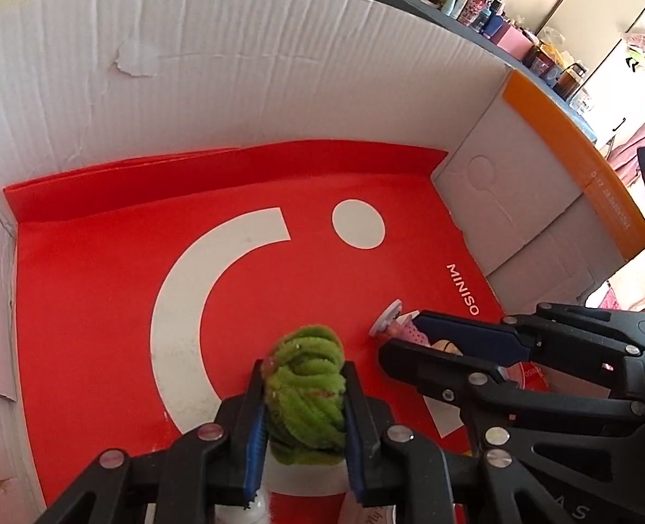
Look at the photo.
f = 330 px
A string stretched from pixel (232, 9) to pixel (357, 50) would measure 2.3 in.
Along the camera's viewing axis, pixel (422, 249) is 7.5 in out.
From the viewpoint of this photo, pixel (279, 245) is 6.2 in away.
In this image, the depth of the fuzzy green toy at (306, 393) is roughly 3.5 in.
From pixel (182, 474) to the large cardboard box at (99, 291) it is 3.6 in.
